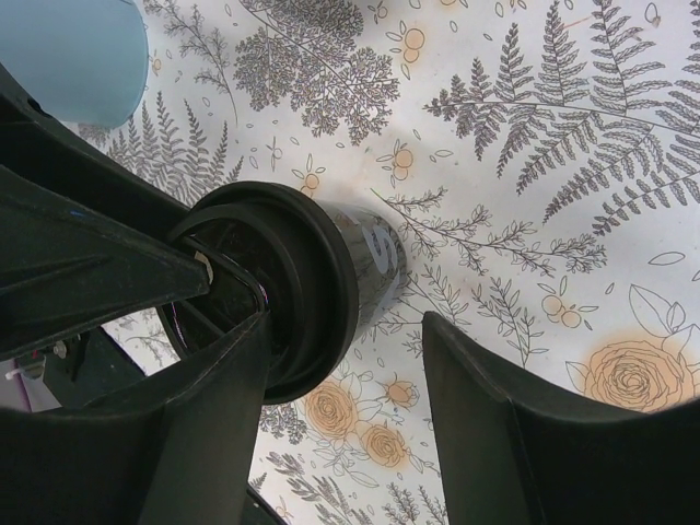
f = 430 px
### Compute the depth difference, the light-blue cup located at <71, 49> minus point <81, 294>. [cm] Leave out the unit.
13.0

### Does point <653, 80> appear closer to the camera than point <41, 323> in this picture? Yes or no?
No

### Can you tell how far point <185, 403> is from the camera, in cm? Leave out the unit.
7.4

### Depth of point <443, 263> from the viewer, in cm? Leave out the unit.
22.9

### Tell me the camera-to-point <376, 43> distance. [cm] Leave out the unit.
23.0

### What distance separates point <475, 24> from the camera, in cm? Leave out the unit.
20.4

